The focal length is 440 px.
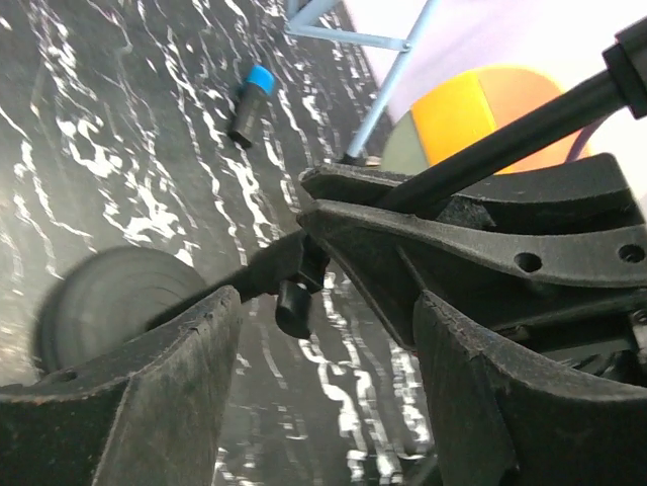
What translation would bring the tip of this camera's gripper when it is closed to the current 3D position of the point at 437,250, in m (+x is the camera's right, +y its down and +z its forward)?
(0.040, -0.016, 0.008)

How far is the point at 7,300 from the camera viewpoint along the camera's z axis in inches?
8.72

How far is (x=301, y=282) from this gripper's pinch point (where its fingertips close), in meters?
0.024

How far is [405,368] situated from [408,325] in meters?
0.320

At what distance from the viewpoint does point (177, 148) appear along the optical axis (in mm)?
347

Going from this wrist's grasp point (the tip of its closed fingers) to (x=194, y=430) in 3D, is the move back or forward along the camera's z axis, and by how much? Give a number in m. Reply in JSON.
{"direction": "back", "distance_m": 0.048}

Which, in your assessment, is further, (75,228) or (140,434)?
(75,228)

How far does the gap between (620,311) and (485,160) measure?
76 millimetres

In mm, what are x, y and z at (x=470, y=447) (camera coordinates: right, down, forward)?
(31, 43, 90)

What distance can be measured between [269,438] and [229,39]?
0.386 m

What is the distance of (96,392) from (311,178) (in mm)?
112

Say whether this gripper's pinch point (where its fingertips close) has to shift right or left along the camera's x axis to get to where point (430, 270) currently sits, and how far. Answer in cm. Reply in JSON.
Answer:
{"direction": "right", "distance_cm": 4.0}

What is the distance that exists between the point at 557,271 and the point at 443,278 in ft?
0.131

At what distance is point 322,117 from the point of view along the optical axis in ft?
1.802

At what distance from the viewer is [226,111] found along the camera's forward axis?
1.346 feet

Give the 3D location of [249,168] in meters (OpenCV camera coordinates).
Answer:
(-0.068, -0.068, 0.405)

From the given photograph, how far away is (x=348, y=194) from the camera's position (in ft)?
0.535

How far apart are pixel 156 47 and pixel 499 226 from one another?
1.087 feet

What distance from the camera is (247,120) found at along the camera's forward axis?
408 mm

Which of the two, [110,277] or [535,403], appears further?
[110,277]

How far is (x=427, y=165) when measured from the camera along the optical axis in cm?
49.9

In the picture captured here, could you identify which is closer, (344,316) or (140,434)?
(140,434)

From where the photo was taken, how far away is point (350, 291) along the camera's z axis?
455mm

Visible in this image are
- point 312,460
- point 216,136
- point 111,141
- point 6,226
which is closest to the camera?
point 6,226

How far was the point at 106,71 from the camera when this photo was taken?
323 millimetres

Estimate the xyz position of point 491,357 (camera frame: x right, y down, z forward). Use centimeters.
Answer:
(3.3, 2.3, 8.5)

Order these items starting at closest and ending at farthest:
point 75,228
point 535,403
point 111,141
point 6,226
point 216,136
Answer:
1. point 535,403
2. point 6,226
3. point 75,228
4. point 111,141
5. point 216,136
